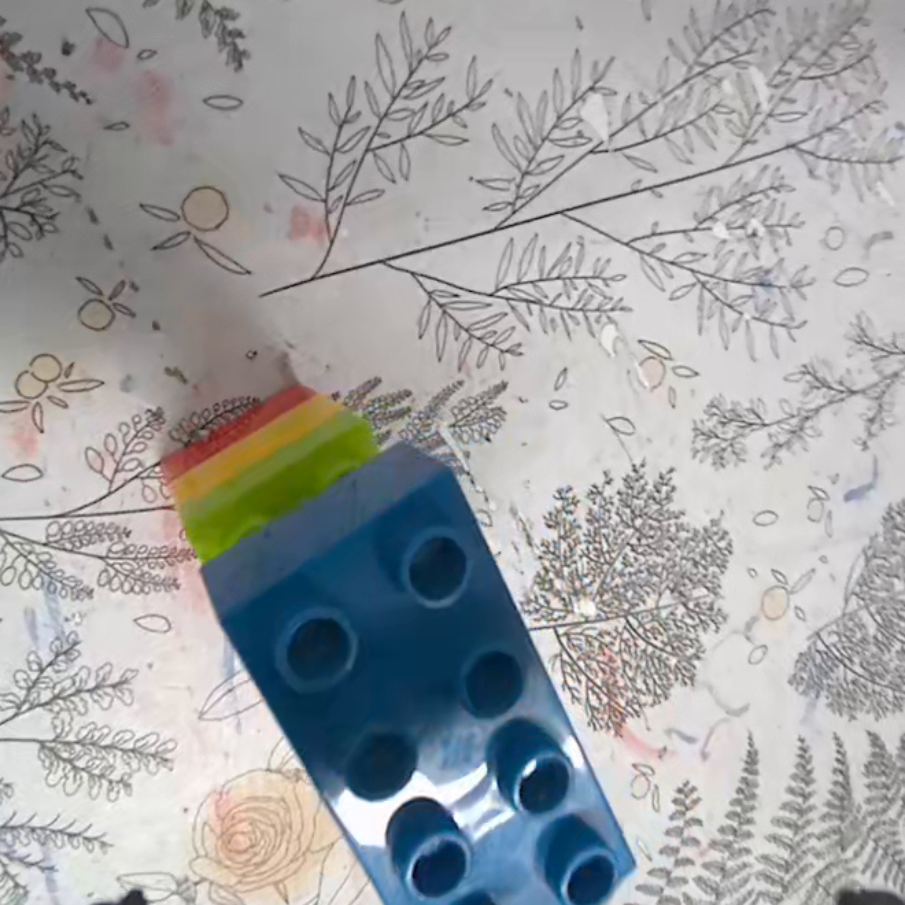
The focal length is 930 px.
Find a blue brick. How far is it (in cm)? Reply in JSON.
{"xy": [364, 602], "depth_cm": 10.7}
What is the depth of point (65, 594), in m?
0.18
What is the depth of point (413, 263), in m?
0.20
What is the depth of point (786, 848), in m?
0.26
